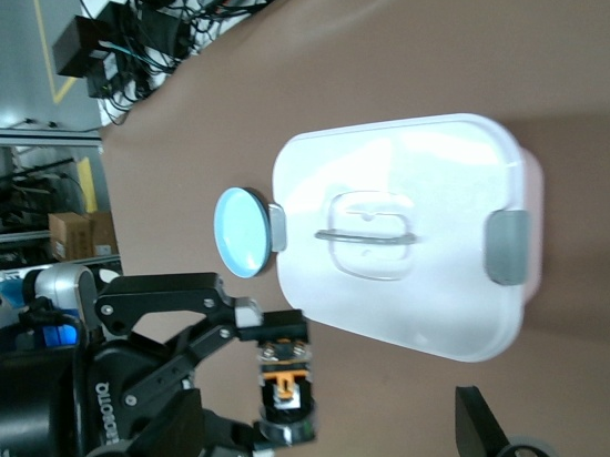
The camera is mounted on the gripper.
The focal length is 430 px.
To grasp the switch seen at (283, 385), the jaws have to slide left.
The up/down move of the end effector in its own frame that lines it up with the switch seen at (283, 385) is 24 mm down.
